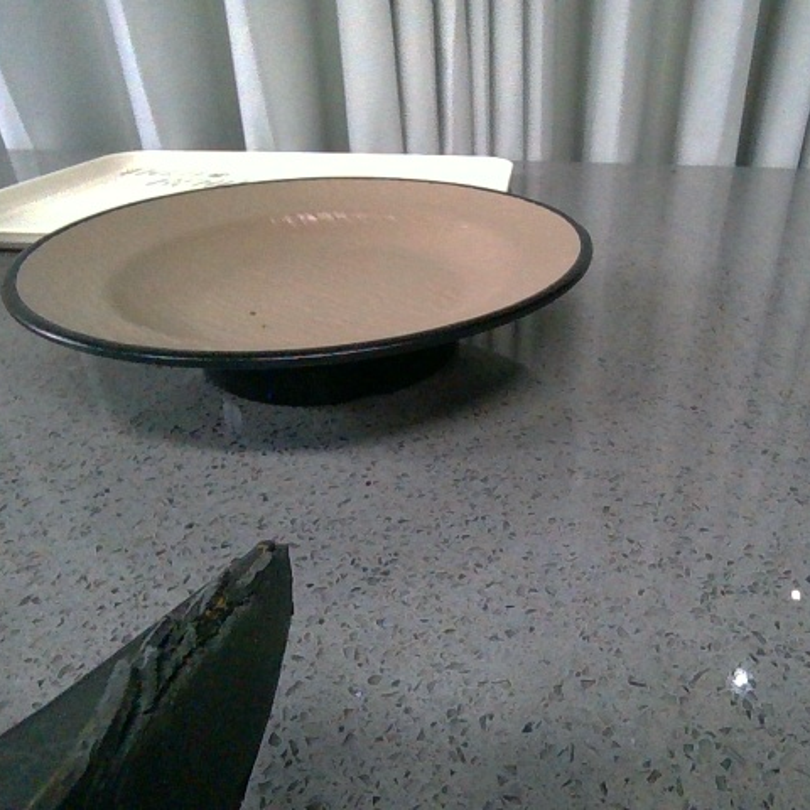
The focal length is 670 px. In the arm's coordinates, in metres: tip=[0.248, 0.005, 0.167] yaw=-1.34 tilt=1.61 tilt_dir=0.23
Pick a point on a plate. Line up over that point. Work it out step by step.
Plate: at (279, 274)
Where the gripper would land: (545, 802)
Gap right in the picture ≈ -0.115 m
Gap up in the picture ≈ 0.241 m
Picture right, in the arm's axes = (cos(yaw), sin(yaw)) = (cos(-1.34), sin(-1.34)) = (0.229, -0.973)
Picture up, in the arm's axes = (-sin(yaw), cos(yaw)) = (0.973, 0.229)
Move = gap right * picture right + gap up * picture up = -0.115 * (0.229, -0.973) + 0.241 * (0.973, 0.229) = (0.208, 0.167) m
Goal = tip + move = (0.248, 0.005) + (0.208, 0.167) = (0.456, 0.172) m
Length of the move = sqrt(0.208^2 + 0.167^2) = 0.267 m
Lined up before moving (within 0.02 m)? 0.267 >= 0.02, so no
